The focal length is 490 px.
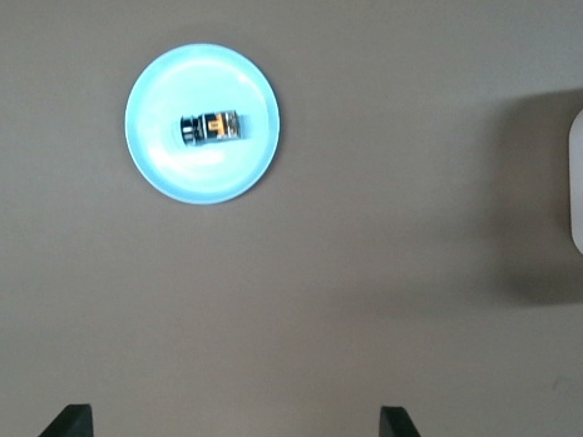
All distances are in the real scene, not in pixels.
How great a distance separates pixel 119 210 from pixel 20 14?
266 mm

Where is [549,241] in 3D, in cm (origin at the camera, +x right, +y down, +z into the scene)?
(31.6, 2.8, 60.9)

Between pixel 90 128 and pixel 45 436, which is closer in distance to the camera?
pixel 45 436

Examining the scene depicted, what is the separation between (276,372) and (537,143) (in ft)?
1.401

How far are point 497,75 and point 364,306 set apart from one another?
0.318 m

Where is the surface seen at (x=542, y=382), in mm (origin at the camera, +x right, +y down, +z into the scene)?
(320, 210, 621)

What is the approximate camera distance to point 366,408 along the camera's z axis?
2.044 feet

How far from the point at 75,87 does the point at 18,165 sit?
12.5 centimetres

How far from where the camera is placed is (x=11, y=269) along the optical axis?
2.001 ft

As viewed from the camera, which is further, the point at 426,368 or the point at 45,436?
the point at 426,368

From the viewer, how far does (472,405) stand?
24.53 inches

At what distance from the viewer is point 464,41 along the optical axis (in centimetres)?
59.2

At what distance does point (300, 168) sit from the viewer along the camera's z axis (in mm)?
603

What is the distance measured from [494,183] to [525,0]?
0.695ft

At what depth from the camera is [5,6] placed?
588 millimetres

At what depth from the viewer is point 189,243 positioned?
0.608m

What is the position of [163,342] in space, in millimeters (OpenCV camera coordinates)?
(-167, 162, 617)

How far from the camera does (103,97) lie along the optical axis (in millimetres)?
596

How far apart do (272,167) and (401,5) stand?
0.241m

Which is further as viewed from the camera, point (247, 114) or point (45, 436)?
point (247, 114)

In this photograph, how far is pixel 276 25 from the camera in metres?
0.591
